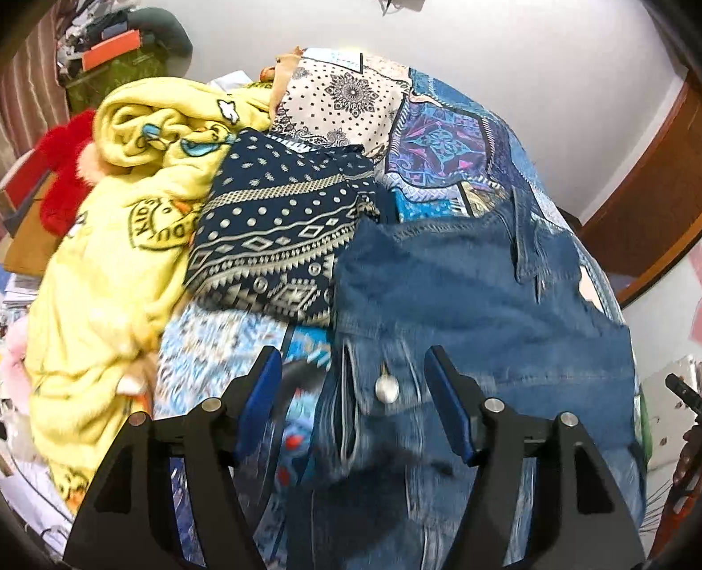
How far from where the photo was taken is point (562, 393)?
20.3 cm

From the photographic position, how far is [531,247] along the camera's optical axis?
285mm

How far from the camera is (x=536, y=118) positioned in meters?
1.132

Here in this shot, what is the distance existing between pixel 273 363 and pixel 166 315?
0.595ft

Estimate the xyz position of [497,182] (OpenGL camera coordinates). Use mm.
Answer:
(270, 189, -428)

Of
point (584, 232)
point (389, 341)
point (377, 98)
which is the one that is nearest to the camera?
point (389, 341)

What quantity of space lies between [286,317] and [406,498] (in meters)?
0.182

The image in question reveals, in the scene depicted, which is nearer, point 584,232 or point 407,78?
point 407,78

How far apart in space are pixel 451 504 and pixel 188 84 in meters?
0.534

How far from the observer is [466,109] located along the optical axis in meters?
0.532

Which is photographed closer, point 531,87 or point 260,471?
point 260,471

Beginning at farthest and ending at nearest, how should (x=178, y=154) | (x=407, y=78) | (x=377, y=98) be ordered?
(x=407, y=78), (x=377, y=98), (x=178, y=154)

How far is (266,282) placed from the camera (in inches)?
9.00

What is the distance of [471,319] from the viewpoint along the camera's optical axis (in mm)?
233

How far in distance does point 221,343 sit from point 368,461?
156 millimetres

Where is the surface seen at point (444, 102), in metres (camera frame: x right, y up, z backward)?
(0.219, 0.428, -0.512)

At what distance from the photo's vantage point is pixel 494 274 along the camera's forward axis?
272 millimetres

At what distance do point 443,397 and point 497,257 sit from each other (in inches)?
9.67

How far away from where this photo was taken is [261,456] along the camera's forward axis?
0.569ft

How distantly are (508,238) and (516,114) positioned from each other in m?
1.499

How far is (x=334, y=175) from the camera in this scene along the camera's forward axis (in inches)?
13.31

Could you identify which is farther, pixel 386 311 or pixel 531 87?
pixel 531 87

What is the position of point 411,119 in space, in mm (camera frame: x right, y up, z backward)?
(123, 335, -474)
